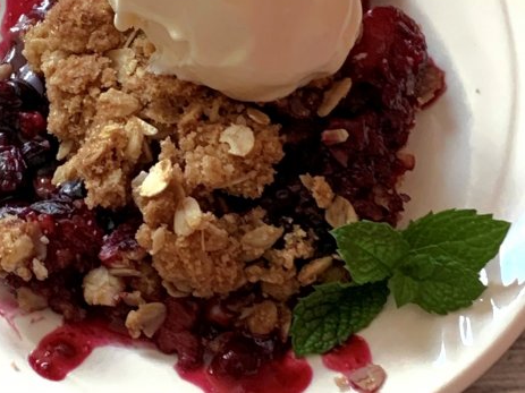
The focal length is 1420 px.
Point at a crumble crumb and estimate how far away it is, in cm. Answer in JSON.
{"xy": [1, 249], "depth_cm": 39.0}
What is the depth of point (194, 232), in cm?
38.5
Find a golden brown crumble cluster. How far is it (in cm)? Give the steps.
Location: (159, 170)
Opposite edges: (30, 31), (288, 326)
Size in pixels = √((288 - 30)² + (326 - 31)²) = 392 px
Real size ≈ 11.0 cm
Depth = focal length · real size / size in pixels = 1420 · 11.0 / 392 = 39.8 cm
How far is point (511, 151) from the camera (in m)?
0.40
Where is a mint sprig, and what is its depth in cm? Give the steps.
Location: (398, 271)
Opposite edges: (291, 325), (507, 223)
Size in pixels = √((507 - 291)² + (325 - 223)²) = 239 px
Real size ≈ 6.4 cm
Depth = focal length · real size / size in pixels = 1420 · 6.4 / 239 = 38.0 cm
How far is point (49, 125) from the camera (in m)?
0.42
